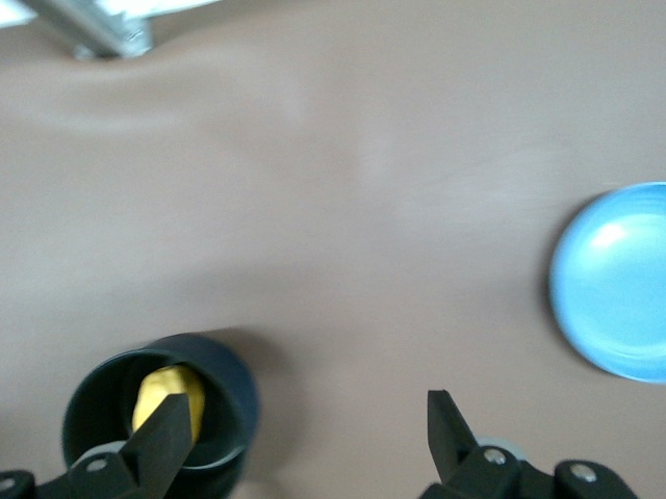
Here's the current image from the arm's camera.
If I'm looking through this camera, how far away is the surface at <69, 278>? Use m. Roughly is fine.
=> 0.45 m
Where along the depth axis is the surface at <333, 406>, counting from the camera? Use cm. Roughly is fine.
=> 44 cm
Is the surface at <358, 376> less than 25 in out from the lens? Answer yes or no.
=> yes
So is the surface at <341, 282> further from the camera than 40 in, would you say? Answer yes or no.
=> no
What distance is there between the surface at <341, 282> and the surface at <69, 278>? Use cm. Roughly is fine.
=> 31 cm
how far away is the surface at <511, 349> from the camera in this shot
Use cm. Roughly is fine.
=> 43 cm
